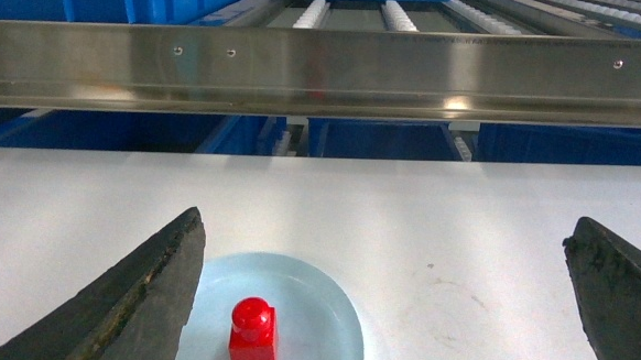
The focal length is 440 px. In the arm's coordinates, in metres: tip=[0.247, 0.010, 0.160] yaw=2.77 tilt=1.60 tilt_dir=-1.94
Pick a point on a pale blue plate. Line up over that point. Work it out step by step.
Pale blue plate: at (319, 348)
Where the gripper would land: below the image
Gap right in the image ~ -0.028 m
Gap up in the image ~ 0.139 m
Image right, in the arm's axes = (cos(yaw), sin(yaw)) = (cos(2.77), sin(2.77)) = (-0.932, 0.363)
Image up, in the arm's axes = (-sin(yaw), cos(yaw)) = (-0.363, -0.932)
Move = gap right * image right + gap up * image up = -0.028 * (-0.932, 0.363) + 0.139 * (-0.363, -0.932) = (-0.024, -0.140) m
Goal = tip + move = (0.247, 0.010) + (-0.024, -0.140) = (0.223, -0.130) m
Distance to move = sqrt((-0.024)**2 + (-0.140)**2) = 0.142 m
Already lined up (within 0.02 m)? 0.142 >= 0.02, so no
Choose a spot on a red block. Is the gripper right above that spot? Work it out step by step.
Red block: at (253, 331)
Where the gripper would land: below the image
Gap right in the image ~ -0.071 m
Gap up in the image ~ 0.117 m
Image right, in the arm's axes = (cos(yaw), sin(yaw)) = (cos(2.77), sin(2.77)) = (-0.932, 0.363)
Image up, in the arm's axes = (-sin(yaw), cos(yaw)) = (-0.363, -0.932)
Move = gap right * image right + gap up * image up = -0.071 * (-0.932, 0.363) + 0.117 * (-0.363, -0.932) = (0.024, -0.135) m
Goal = tip + move = (0.247, 0.010) + (0.024, -0.135) = (0.271, -0.125) m
Distance to move = sqrt(0.024**2 + (-0.135)**2) = 0.137 m
Lined up (within 0.02 m)? 0.137 >= 0.02, so no
